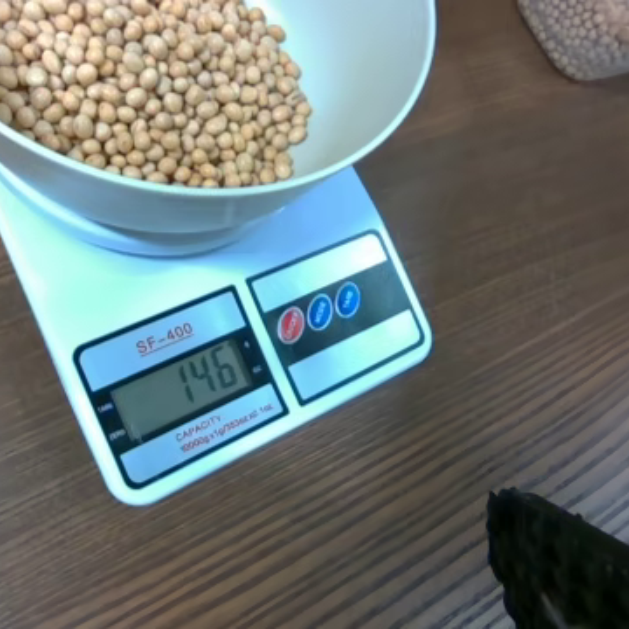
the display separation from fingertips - 12.1 cm.
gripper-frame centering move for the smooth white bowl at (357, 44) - 4.4 cm to the right; 7.0 cm up.
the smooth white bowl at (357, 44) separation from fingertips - 18.6 cm.
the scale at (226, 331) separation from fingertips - 13.1 cm.
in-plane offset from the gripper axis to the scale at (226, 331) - 0.5 cm to the left; 3.2 cm down.
